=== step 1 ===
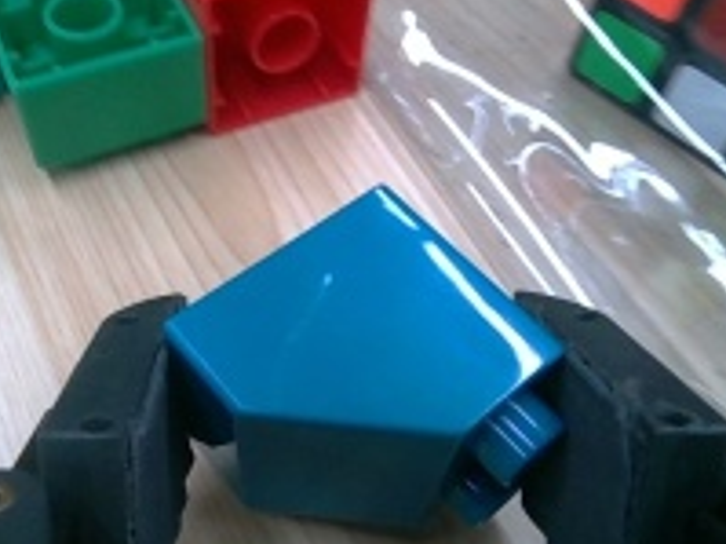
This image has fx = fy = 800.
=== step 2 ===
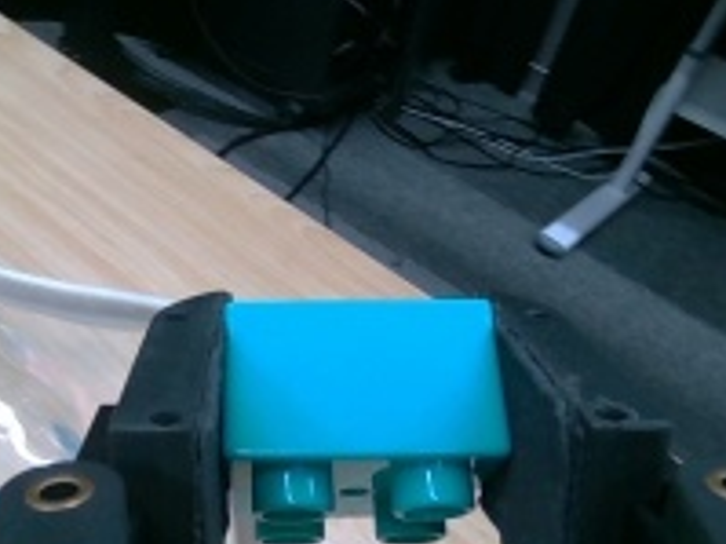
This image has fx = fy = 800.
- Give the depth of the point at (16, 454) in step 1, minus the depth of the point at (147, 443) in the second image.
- 4.3 cm
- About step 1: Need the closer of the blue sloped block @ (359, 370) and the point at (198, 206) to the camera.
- the blue sloped block @ (359, 370)
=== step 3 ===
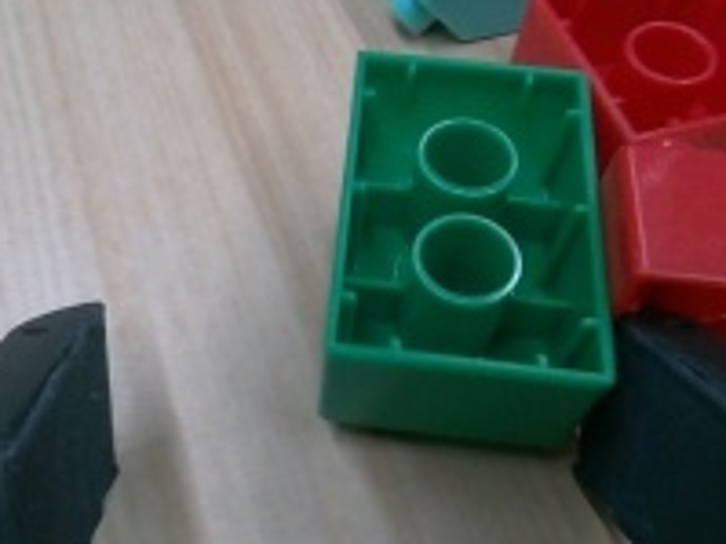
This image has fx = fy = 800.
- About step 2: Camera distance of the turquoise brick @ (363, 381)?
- around 8.8 cm
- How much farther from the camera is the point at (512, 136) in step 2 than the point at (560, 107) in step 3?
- 209.1 cm
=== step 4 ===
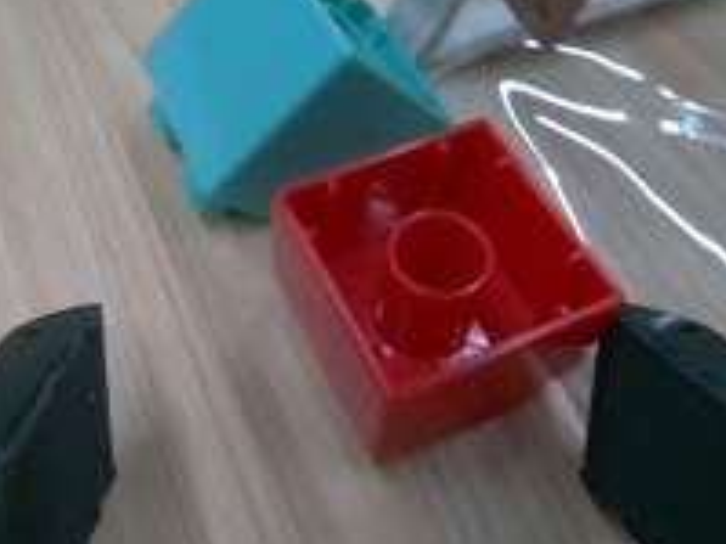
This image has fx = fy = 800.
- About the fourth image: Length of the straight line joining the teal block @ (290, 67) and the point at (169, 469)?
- around 5.5 cm
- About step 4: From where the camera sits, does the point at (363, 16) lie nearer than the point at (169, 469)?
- nope
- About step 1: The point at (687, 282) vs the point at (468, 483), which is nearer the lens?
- the point at (468, 483)
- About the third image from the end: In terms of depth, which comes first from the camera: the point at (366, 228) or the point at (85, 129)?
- the point at (85, 129)
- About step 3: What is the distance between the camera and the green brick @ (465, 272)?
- around 9.1 cm
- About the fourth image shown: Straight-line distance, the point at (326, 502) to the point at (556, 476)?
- around 3.0 cm
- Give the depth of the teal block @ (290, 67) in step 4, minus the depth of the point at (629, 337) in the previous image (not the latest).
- 2.4 cm
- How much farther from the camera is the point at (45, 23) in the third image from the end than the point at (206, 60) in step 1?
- 158.3 cm
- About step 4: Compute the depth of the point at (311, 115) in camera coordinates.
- around 10.6 cm
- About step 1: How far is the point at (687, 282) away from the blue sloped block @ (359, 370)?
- around 8.6 cm
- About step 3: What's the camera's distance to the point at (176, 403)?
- around 10.7 cm
